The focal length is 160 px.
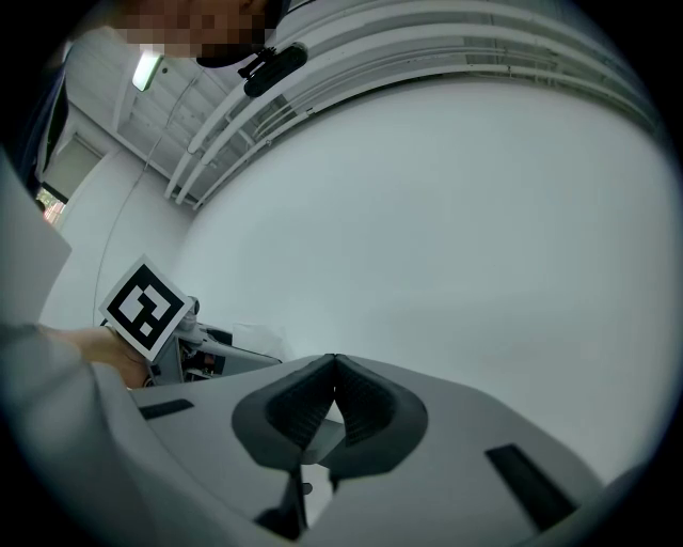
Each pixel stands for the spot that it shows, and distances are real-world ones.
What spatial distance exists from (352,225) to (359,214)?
0.031 meters

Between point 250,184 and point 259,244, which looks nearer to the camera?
point 259,244

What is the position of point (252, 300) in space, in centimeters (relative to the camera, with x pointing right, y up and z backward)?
(-21.9, -6.4, -36.2)

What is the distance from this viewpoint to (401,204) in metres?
0.285

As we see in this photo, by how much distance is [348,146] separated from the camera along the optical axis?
477 mm

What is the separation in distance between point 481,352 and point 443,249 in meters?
0.151

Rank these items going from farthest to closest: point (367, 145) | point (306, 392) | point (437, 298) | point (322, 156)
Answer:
point (322, 156) > point (367, 145) > point (437, 298) > point (306, 392)

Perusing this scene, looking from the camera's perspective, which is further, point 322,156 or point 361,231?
point 322,156

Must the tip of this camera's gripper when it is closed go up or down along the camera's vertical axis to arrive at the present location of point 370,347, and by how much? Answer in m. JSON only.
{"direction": "down", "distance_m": 0.049}

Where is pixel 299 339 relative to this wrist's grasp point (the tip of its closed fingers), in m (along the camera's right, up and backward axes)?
(-0.068, -0.060, -0.159)

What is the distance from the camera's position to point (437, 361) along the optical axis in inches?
6.69

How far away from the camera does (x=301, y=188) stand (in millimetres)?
474

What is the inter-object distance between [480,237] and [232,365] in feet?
1.180

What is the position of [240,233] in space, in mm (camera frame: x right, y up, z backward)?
(-389, 158, -549)

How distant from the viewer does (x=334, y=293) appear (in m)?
0.272

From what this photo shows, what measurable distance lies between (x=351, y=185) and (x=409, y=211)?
0.177m

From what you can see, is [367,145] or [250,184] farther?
[250,184]

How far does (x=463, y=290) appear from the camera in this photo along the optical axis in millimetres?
187

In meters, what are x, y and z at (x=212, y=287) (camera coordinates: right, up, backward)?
(-0.468, -0.048, -0.493)

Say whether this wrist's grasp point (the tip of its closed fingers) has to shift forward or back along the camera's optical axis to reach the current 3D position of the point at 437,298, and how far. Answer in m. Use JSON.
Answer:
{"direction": "forward", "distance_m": 0.093}

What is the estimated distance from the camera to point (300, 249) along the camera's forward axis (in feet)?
1.165

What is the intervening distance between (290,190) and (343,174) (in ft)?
0.663

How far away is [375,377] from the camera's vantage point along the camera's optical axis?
0.073m

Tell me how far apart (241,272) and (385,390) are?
490 millimetres

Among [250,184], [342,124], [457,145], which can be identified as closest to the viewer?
[457,145]

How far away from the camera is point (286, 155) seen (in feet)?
2.363

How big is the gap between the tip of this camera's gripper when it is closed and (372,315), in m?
0.134
